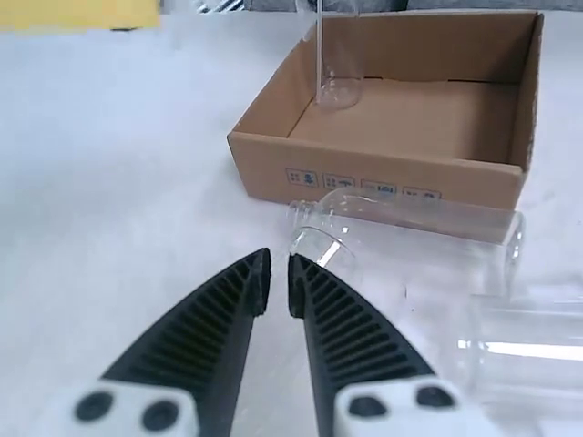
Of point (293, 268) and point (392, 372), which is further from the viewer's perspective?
point (293, 268)

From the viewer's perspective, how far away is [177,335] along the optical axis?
94 millimetres

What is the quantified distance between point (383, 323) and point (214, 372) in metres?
0.042

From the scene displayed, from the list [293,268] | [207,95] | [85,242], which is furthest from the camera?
[207,95]

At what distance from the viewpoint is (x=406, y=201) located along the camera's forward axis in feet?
0.734

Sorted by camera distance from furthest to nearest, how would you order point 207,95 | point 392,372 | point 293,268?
point 207,95, point 293,268, point 392,372

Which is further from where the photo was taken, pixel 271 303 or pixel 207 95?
pixel 207 95

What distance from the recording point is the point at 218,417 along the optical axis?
0.282ft

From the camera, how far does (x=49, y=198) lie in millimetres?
316

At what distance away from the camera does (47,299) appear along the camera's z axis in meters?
0.246

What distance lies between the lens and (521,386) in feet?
0.561

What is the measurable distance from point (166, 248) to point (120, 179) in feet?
0.308

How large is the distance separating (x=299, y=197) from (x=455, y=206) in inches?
3.57

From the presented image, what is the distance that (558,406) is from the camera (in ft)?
0.537

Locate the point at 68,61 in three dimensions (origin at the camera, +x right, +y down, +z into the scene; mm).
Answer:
(-287, -195, 511)

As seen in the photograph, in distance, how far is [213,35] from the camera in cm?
49.1

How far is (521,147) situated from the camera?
21.9cm

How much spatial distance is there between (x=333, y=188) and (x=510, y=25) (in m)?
0.166

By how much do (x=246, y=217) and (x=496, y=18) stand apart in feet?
0.691

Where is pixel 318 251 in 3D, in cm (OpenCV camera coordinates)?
(1.1, 1.9, 23.6)

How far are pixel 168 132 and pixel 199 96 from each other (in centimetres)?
5.8

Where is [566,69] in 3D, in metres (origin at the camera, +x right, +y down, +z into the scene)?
(0.208, -0.116, 0.321)
